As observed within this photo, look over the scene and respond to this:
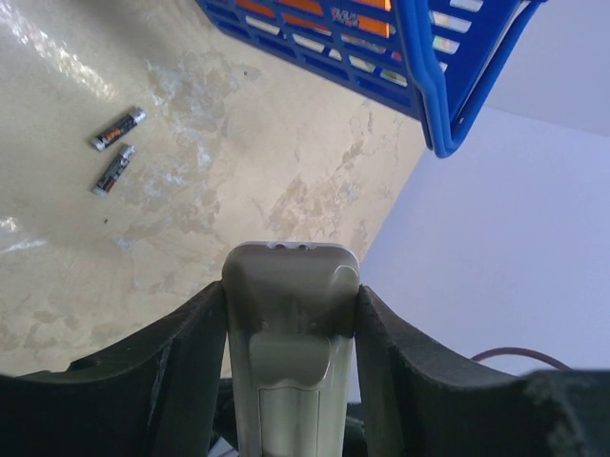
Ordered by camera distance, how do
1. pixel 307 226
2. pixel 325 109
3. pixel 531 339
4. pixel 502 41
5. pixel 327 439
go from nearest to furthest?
1. pixel 327 439
2. pixel 502 41
3. pixel 325 109
4. pixel 307 226
5. pixel 531 339

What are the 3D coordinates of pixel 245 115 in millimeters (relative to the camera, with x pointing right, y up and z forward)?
(-64, 112, 359)

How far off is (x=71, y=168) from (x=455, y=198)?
0.753 meters

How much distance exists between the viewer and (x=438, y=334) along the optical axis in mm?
751

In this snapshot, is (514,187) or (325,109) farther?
(514,187)

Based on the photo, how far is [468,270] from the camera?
0.769m

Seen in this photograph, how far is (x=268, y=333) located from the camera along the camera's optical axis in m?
0.134

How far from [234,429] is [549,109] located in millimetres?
847

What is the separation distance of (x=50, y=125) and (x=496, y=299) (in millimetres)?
762

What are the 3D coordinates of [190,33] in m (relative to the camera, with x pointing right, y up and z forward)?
(-0.092, 0.150, 0.279)

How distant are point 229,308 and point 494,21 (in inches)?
9.21

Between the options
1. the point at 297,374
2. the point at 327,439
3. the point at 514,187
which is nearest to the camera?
the point at 297,374

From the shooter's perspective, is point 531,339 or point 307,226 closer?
point 307,226

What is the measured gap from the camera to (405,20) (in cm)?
11.9

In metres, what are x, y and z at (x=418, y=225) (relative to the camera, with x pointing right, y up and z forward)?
(0.242, 0.014, 0.834)

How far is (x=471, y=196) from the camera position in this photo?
0.815 metres

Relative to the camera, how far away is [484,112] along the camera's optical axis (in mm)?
866

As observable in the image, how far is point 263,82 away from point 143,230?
0.180m

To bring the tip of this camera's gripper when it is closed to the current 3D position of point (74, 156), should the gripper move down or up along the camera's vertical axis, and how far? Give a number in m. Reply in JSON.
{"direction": "up", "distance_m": 0.075}

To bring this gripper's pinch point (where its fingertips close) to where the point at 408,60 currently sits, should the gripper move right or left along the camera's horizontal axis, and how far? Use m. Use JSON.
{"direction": "right", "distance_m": 0.044}

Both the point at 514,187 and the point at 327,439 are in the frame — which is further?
the point at 514,187

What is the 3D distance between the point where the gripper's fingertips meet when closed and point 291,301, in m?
0.018

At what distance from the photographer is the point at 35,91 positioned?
0.712ft

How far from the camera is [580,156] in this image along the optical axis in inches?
30.10

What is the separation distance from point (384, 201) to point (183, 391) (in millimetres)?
710

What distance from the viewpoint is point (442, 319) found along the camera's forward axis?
75.8 centimetres

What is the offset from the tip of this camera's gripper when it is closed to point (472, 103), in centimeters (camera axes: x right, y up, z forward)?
(10.6, 10.2, 7.5)
